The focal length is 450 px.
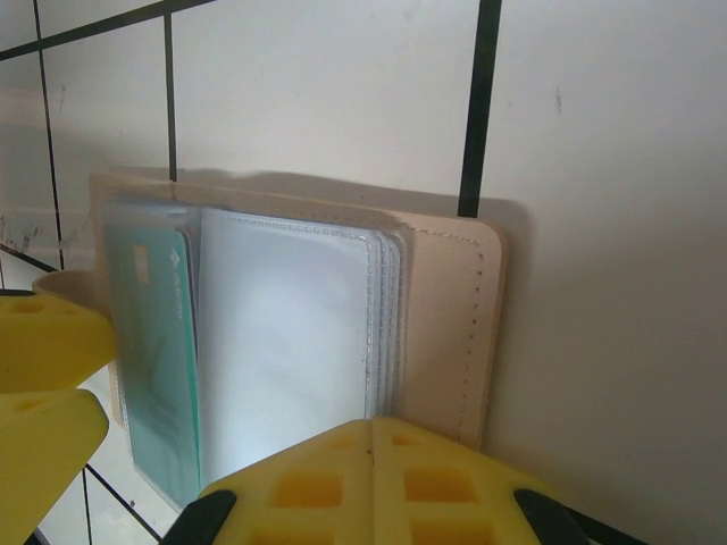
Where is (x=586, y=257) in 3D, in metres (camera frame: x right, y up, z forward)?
(0.035, 0.003, 0.070)

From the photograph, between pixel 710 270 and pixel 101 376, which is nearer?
pixel 710 270

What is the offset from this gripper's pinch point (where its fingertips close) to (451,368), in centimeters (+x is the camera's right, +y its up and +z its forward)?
(1.5, 1.7, -0.7)

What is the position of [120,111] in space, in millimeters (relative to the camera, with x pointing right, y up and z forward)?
(-83, 57, 153)

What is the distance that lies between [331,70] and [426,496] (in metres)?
0.085

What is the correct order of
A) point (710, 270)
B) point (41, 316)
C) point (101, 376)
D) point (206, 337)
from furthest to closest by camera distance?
1. point (101, 376)
2. point (41, 316)
3. point (206, 337)
4. point (710, 270)

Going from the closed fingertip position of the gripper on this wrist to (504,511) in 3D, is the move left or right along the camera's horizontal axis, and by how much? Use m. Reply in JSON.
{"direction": "right", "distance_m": 0.016}

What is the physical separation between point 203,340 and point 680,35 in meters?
0.121

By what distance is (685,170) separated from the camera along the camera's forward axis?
61 mm

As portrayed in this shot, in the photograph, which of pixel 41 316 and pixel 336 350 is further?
pixel 41 316

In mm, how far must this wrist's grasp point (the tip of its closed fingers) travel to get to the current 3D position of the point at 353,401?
9

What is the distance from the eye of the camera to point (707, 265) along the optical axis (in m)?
0.061

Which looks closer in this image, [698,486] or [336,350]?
[698,486]

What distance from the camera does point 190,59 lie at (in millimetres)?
125

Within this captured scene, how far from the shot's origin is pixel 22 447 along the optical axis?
0.332 feet

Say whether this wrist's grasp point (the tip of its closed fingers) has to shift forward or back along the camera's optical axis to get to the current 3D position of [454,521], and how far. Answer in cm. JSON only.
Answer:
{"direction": "back", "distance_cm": 3.6}

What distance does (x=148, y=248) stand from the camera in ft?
0.432

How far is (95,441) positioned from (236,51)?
10.8 cm

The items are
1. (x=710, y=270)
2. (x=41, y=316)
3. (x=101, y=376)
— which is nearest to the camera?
(x=710, y=270)

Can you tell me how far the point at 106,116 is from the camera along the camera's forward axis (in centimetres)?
16.0

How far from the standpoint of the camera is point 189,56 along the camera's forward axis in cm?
12.5

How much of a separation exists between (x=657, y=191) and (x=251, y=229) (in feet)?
0.270

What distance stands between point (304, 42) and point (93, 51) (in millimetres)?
106

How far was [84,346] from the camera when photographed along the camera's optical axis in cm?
15.3

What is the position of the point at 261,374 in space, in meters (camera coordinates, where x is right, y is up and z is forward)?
(-0.026, -0.025, 0.114)

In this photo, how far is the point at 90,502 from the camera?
23.6cm

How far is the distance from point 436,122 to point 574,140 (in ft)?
0.080
